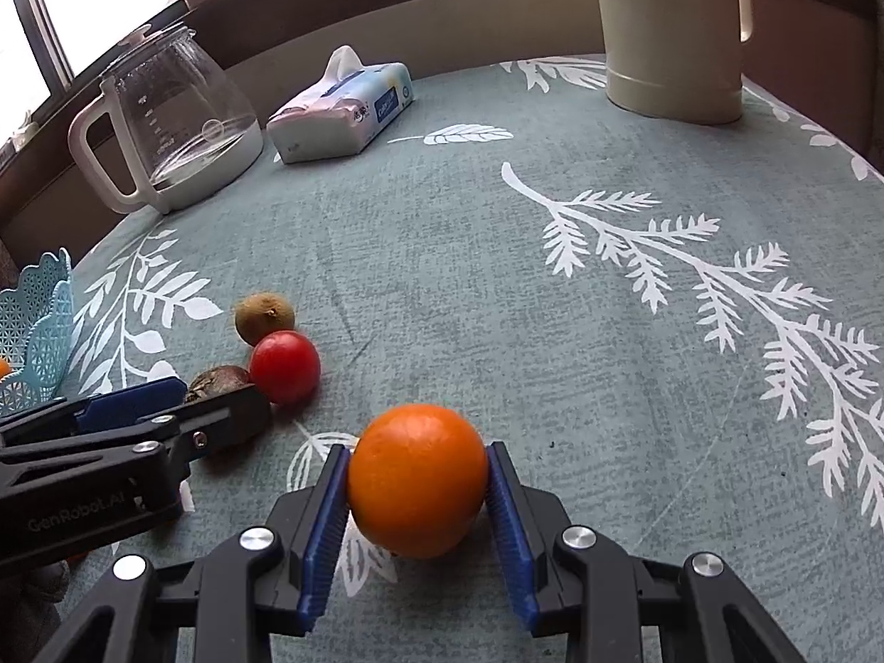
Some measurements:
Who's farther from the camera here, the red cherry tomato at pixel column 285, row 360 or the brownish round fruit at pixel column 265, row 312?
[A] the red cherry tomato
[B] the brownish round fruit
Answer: B
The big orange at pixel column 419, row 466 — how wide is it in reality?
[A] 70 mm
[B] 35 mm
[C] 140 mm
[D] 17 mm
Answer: B
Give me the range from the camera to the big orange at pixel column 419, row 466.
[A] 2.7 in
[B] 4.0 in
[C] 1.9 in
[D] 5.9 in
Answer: B
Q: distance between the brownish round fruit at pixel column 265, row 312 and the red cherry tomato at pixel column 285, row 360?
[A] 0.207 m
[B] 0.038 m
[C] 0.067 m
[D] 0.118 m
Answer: B
